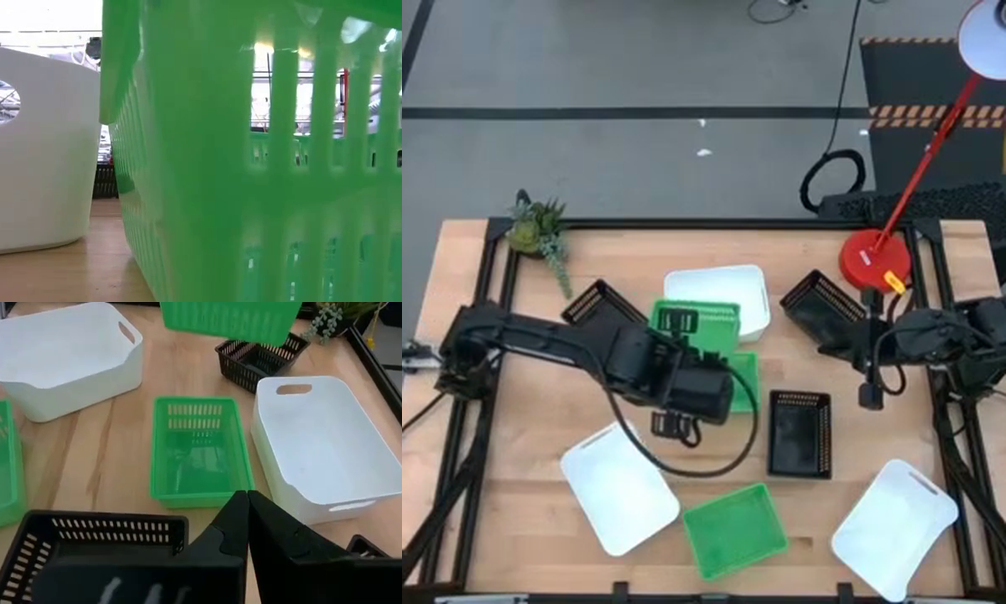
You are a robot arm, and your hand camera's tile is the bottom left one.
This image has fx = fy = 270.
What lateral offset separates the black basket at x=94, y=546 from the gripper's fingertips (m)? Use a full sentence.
The left/right gap between the gripper fingers and the black basket at x=94, y=546 measures 0.142m left.
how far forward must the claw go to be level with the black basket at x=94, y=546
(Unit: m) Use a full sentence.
To be level with the black basket at x=94, y=546, the gripper must still advance 0.135m.
